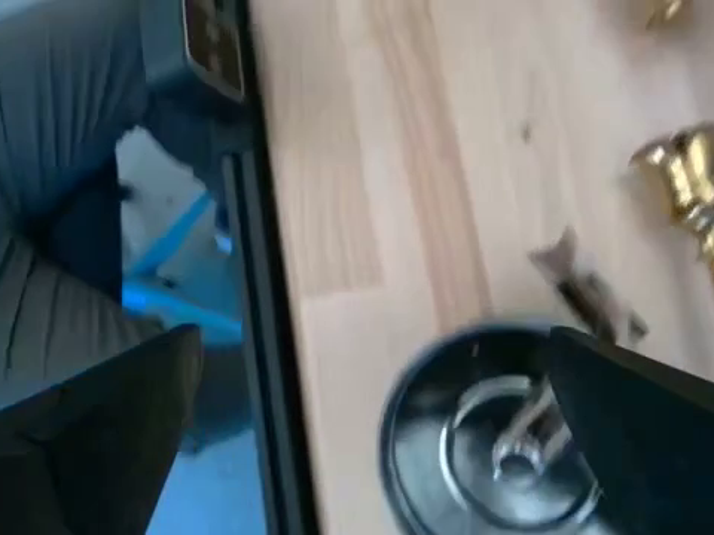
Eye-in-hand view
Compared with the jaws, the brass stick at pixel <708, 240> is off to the right.
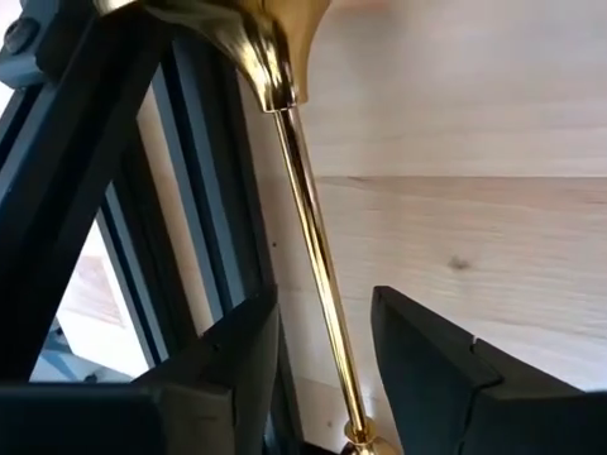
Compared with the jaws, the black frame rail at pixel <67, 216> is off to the left.
